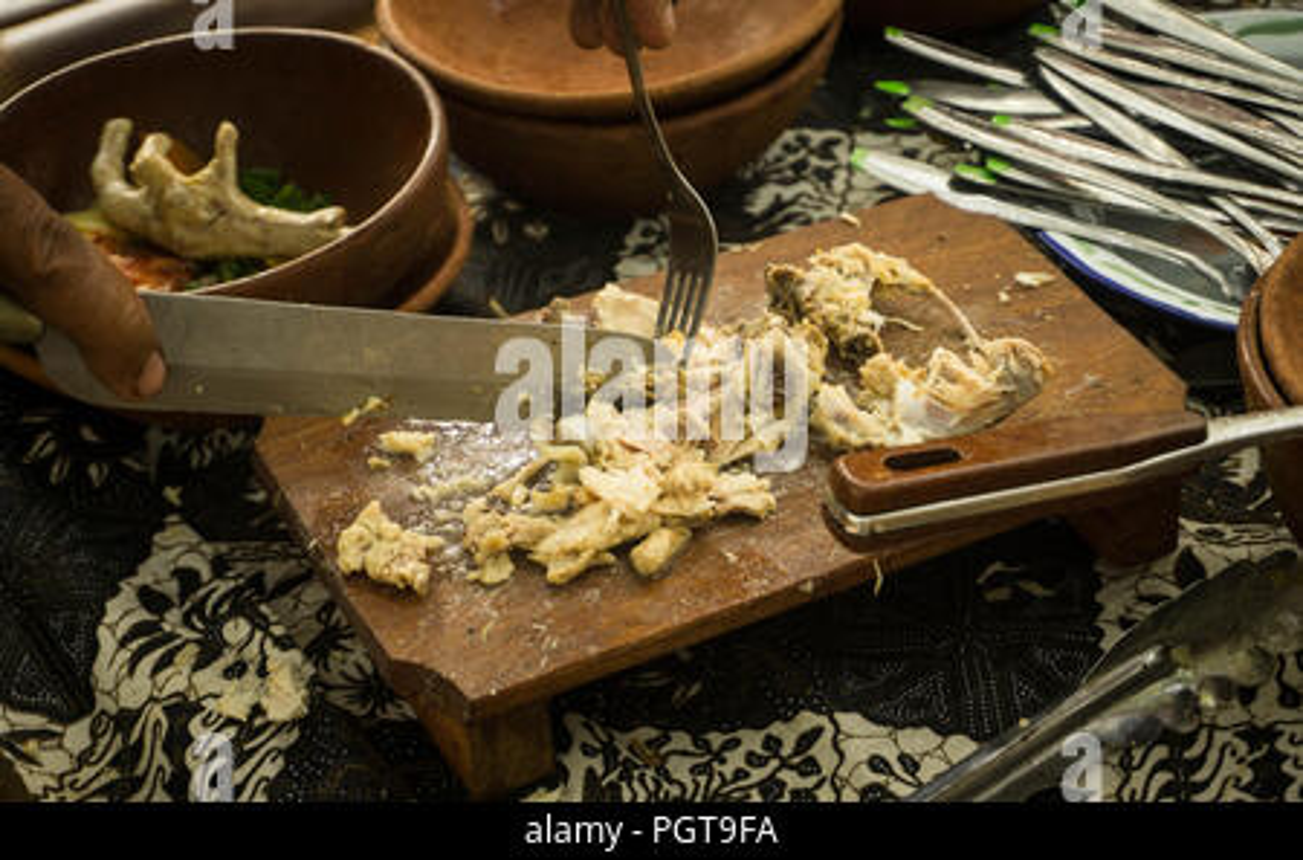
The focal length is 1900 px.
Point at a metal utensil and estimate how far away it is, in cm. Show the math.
Location: (1035, 218)
Edges: (855, 160), (1249, 282)
Size in pixels = √((1249 - 855)² + (282 - 160)²) = 412 px
True size ≈ 17.7 cm
Depth = focal length × true size / size in pixels = 1900 × 17.7 / 412 = 81.6 cm
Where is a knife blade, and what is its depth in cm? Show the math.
Location: (337, 357)
Edges: (41, 357), (650, 357)
Size in pixels = 650 - 41 = 609 px
True size ≈ 21.4 cm
Depth = focal length × true size / size in pixels = 1900 × 21.4 / 609 = 66.8 cm
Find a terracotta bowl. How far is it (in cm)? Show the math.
Location: (626, 146)
Edges: (470, 163), (803, 105)
Size in pixels = √((803 - 470)² + (163 - 105)²) = 338 px
True size ≈ 14.3 cm
Depth = focal length × true size / size in pixels = 1900 × 14.3 / 338 = 80.4 cm
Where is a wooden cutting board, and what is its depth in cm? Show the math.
Location: (728, 563)
Edges: (372, 650), (1119, 328)
Size in pixels = √((1119 - 372)² + (650 - 328)²) = 813 px
True size ≈ 27.2 cm
Depth = focal length × true size / size in pixels = 1900 × 27.2 / 813 = 63.6 cm
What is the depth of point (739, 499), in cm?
65.4
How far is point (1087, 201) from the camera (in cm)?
78.7
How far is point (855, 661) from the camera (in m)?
0.670
